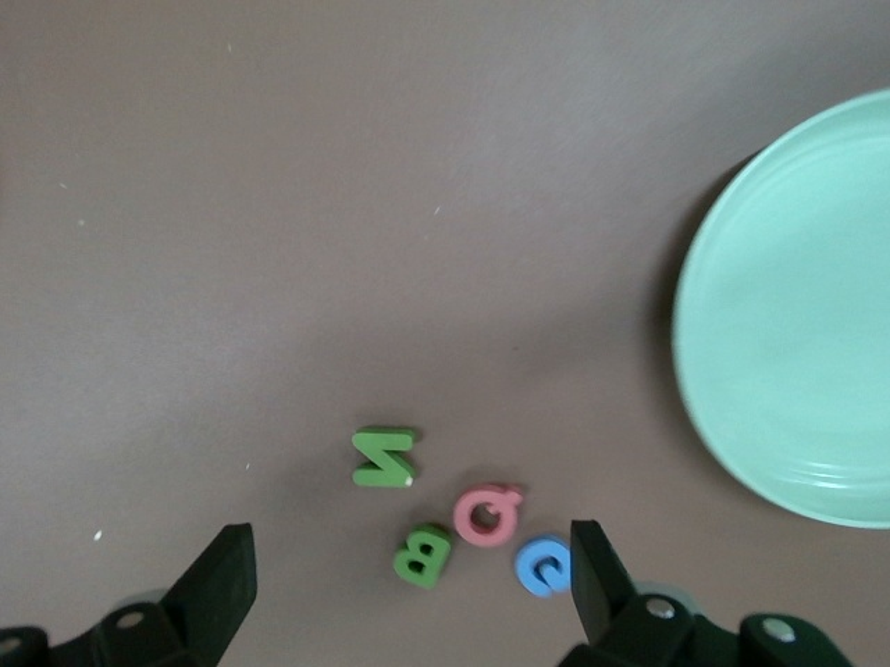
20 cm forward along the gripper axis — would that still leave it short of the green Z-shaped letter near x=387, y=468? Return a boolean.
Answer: False
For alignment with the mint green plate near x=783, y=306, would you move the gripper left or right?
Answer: Right.
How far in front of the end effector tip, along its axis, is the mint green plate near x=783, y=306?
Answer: 10.4 cm.
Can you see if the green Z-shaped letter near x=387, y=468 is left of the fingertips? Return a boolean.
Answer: True
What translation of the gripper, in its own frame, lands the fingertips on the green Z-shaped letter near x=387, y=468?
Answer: 2.0 cm to the left, 2.5 cm down and 11.9 cm forward.
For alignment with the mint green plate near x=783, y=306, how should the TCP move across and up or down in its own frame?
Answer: 17.6 cm to the right and 6.2 cm up.
